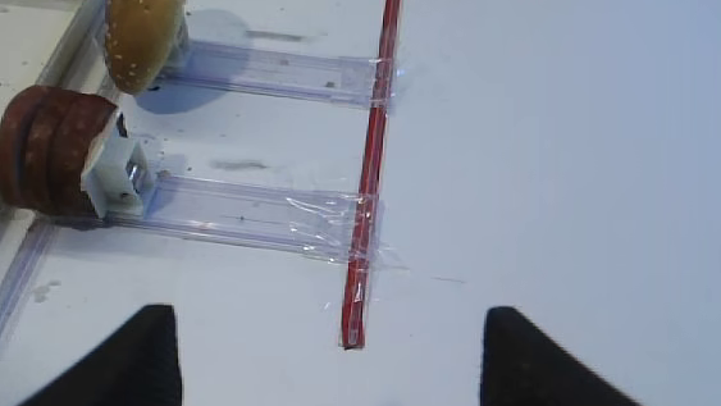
So is the red strip at (378, 110) left of the fingers, or right of them? right
Tell me how much farther the gripper must advance to line up with the red strip at (378, 110). Use metres. approx. 0.276 metres
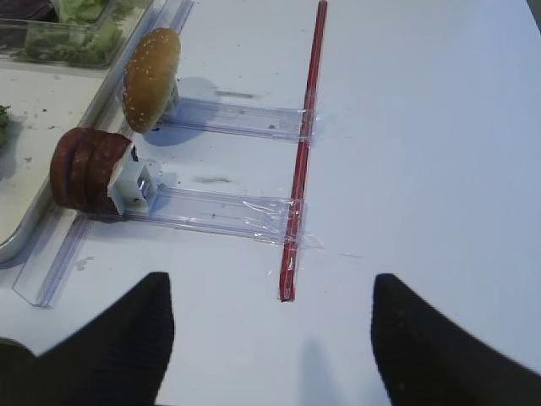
So is the patties at (84, 168) left of the fingers, or right of them? left
Tell me how much farther the gripper must advance to line up with the patties at (84, 168). Use metres. approx. 0.179 metres
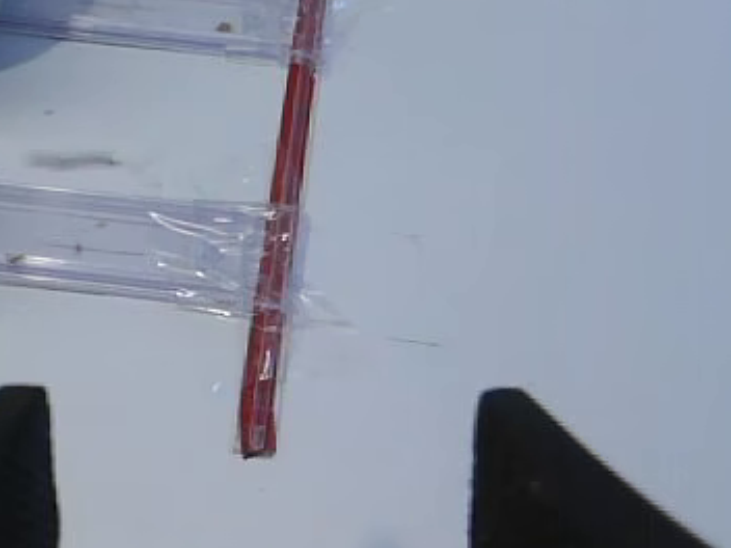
So is the red strip at (302, 71) left of the fingers, or right of them? right
Tell me how much farther the gripper must advance to line up with the red strip at (302, 71). Use metres. approx. 0.274 metres
